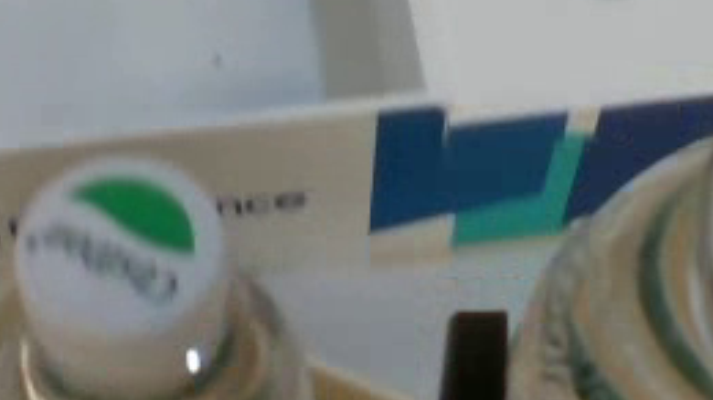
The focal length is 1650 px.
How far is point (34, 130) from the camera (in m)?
0.47
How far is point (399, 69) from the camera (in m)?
0.45
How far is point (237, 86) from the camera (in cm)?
48.6
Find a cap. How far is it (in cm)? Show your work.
Location: (124, 275)
Edge pixels: (104, 159), (143, 397)
Size in the image = √((143 − 104)² + (397 − 159)²) = 241 px
Actual size ≈ 3.7 cm
Depth = focal length × actual size ÷ size in the image = 1650 × 3.7 ÷ 241 = 25.3 cm
